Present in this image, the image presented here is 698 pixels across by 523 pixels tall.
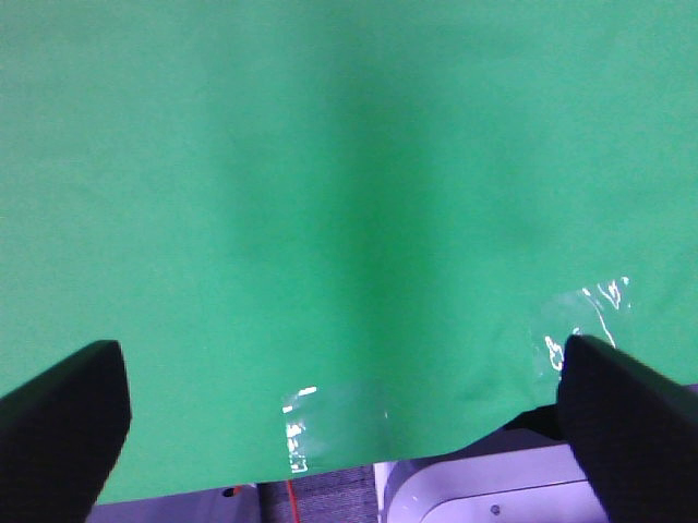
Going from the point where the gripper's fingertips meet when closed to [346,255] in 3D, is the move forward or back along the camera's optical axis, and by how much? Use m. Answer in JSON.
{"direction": "forward", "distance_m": 0.190}

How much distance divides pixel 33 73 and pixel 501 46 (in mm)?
253

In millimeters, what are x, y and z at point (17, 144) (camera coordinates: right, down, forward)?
(-180, -51, 297)

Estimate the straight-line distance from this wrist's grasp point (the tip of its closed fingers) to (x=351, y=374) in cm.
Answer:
20.7

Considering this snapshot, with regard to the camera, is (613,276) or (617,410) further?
(613,276)

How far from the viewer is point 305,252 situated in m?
0.310

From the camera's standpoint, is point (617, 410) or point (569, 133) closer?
point (617, 410)

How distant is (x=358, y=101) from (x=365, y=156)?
0.030 meters

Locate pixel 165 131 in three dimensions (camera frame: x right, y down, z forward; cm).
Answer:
(-10.0, -5.9, 29.8)

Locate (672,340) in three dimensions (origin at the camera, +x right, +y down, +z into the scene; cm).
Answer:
(19.4, 6.1, 32.5)

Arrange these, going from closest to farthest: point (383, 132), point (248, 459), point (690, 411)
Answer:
point (690, 411) → point (383, 132) → point (248, 459)

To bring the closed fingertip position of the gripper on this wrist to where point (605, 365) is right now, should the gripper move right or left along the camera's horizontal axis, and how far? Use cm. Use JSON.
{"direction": "right", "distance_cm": 4.9}

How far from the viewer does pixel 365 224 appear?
1.013 ft

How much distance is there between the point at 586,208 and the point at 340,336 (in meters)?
0.160

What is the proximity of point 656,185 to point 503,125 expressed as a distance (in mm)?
95

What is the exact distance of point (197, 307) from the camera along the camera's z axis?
0.313 metres

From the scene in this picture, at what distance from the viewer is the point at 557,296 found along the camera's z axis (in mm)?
319

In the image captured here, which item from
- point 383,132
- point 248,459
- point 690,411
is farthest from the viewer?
point 248,459

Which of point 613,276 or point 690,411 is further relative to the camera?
point 613,276

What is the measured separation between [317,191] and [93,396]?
21.1 cm

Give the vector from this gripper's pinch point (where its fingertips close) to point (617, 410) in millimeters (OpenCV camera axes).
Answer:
(50, 0, -21)

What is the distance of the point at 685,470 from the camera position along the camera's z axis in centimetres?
8.2

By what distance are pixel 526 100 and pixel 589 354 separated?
0.222m

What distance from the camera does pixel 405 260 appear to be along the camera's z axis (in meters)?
0.313

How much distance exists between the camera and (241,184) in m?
0.303

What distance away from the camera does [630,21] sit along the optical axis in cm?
29.5

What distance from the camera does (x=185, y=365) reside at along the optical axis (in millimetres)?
318
